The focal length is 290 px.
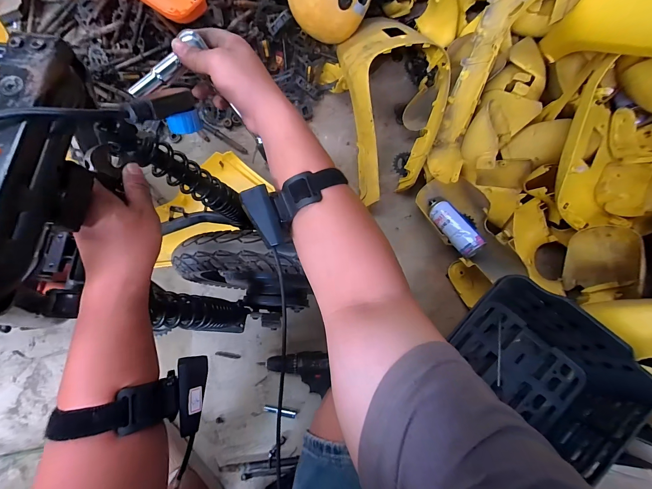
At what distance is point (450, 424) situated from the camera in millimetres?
192

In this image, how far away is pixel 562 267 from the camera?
0.771 meters

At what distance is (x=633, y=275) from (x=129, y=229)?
3.506ft

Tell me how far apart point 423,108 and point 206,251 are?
30.06 inches

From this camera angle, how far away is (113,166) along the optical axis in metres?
0.323

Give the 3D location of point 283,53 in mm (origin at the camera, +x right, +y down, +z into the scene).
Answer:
(-138, -618, 943)

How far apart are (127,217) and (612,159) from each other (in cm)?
109.8

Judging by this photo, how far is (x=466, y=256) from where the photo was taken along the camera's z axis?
0.752 metres

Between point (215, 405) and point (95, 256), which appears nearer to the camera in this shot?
point (95, 256)

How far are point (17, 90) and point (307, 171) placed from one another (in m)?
0.231

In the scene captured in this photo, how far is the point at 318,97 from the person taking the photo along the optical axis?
0.969 m

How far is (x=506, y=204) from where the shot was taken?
755 mm

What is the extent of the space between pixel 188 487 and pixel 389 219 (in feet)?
2.620

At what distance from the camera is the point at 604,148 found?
0.798 m

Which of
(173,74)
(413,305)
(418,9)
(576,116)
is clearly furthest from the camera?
(418,9)

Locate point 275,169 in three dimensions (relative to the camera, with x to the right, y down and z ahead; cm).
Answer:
(-5.8, -8.6, 33.3)

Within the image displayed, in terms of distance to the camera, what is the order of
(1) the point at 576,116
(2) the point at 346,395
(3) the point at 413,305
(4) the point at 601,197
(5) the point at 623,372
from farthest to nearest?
(4) the point at 601,197
(1) the point at 576,116
(5) the point at 623,372
(3) the point at 413,305
(2) the point at 346,395

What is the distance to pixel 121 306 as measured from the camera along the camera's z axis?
0.260 metres

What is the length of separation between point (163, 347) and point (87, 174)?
0.643 meters

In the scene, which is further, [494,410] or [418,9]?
[418,9]

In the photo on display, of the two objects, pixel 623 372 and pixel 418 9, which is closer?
pixel 623 372

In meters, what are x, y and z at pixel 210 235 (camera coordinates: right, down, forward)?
(-0.176, -0.013, 0.445)

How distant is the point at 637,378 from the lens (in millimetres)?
579
